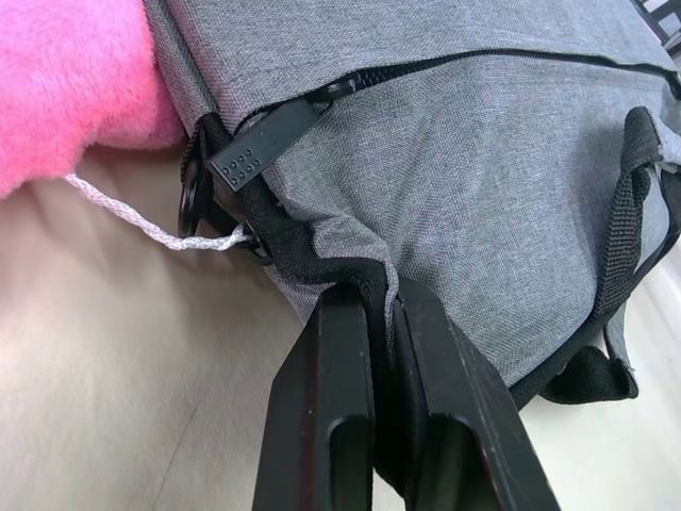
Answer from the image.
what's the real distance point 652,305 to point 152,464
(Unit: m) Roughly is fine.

About 0.31 m.

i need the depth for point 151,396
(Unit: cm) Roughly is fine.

About 11 cm.

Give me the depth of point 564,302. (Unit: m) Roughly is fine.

About 0.13 m.

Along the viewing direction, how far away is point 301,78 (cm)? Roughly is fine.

About 10 cm.

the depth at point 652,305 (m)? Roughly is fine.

About 0.27 m.

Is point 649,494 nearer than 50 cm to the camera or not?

Yes.

